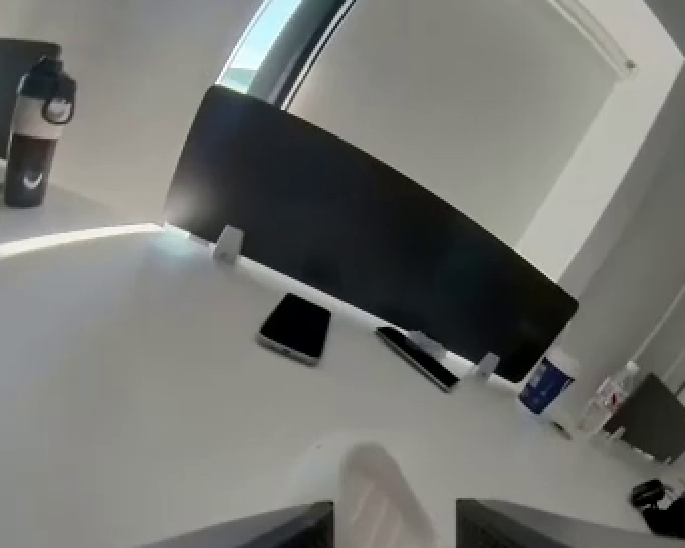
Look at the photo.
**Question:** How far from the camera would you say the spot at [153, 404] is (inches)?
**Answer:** 7.7

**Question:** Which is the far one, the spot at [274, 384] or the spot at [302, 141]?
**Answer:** spot at [302, 141]

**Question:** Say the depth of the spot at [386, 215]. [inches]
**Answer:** 19.7

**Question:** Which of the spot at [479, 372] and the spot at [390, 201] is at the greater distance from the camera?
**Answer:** spot at [479, 372]

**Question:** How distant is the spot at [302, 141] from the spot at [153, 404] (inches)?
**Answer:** 16.1

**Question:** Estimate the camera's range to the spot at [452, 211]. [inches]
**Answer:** 19.6

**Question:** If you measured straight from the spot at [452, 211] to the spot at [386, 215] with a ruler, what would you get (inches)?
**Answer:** 4.4

